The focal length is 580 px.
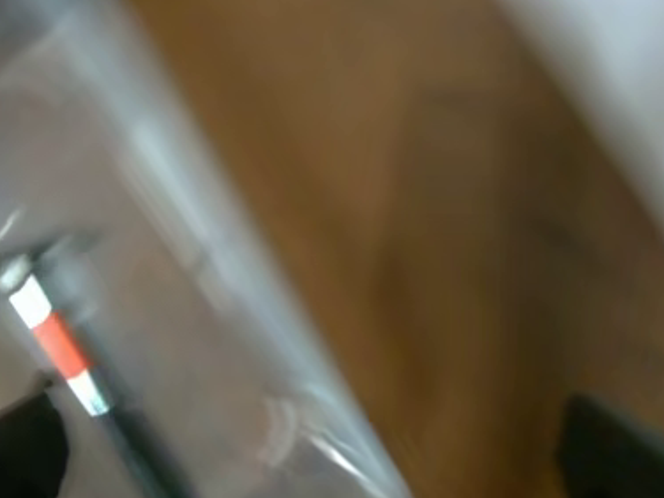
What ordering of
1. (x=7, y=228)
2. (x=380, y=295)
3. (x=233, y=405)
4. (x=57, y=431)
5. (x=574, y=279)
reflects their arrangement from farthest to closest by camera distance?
(x=574, y=279), (x=380, y=295), (x=233, y=405), (x=7, y=228), (x=57, y=431)

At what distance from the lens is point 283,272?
0.36 metres

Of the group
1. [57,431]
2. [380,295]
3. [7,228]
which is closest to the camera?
[57,431]

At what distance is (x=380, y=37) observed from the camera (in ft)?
1.25

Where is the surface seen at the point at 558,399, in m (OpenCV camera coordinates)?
(0.160, 0.106, 0.415)

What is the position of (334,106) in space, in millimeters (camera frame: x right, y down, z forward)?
(1, -93, 372)

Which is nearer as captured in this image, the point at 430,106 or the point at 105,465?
the point at 105,465

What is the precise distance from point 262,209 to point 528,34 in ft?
0.78

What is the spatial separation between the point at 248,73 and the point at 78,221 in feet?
0.45

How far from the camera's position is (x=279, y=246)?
35.8cm

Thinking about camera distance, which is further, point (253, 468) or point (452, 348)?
point (452, 348)

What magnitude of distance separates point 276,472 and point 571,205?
27.7 centimetres

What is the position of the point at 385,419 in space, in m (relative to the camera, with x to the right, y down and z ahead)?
(0.034, 0.110, 0.375)

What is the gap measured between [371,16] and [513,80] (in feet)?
0.37

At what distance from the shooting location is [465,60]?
401 mm

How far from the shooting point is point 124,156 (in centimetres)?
33.0

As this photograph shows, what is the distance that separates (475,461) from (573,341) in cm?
11.1

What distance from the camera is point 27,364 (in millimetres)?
312

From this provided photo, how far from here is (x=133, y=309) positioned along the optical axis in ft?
1.08

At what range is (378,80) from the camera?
381mm

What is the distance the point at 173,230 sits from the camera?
1.109ft

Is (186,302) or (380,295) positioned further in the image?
(380,295)

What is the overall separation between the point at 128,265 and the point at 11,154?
0.295 ft
